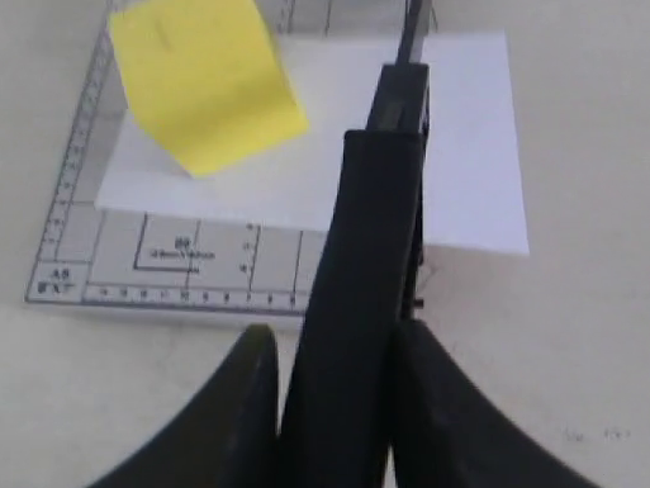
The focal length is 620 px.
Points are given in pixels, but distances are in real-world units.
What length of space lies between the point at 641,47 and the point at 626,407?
169mm

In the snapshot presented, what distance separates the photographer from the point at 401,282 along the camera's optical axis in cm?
11.8

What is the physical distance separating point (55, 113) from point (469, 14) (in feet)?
0.816

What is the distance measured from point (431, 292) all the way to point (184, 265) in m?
0.112

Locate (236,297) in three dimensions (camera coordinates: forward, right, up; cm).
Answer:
(26.9, -3.8, -2.3)

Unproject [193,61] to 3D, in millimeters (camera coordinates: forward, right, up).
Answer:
(241, -51, 71)

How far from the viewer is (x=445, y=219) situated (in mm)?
256

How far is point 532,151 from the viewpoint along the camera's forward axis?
0.294 m

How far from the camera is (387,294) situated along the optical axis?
4.59 inches

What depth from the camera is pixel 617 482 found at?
24.6 cm

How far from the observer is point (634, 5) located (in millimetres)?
305

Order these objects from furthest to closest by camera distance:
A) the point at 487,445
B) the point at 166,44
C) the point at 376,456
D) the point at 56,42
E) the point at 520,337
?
1. the point at 56,42
2. the point at 520,337
3. the point at 166,44
4. the point at 376,456
5. the point at 487,445

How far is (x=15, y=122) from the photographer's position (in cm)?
38.3

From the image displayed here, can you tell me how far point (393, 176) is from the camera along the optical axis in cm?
13.1

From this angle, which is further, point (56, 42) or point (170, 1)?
point (56, 42)

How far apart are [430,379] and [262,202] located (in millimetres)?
194

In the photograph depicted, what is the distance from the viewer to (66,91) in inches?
14.97

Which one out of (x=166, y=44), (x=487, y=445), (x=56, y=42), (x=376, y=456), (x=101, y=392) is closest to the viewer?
(x=487, y=445)

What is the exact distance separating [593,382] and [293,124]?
6.54 inches

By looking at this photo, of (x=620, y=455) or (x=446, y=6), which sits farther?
(x=446, y=6)

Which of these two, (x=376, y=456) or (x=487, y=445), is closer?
(x=487, y=445)

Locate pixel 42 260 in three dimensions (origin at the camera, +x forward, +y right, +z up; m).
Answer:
(0.301, -0.133, -0.007)

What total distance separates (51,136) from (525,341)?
0.288 meters
